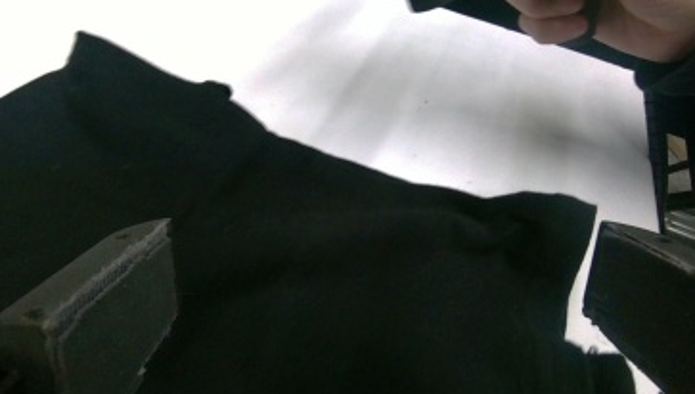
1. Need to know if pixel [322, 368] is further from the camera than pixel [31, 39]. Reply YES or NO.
NO
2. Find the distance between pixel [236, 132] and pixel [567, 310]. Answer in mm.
203 mm
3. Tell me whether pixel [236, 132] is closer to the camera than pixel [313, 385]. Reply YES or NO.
NO
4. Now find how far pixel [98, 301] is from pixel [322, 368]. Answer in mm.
124 mm
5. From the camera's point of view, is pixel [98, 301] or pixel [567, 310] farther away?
pixel [567, 310]
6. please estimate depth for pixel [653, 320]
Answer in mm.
74 mm
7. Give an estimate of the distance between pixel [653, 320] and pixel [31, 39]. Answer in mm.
358 mm
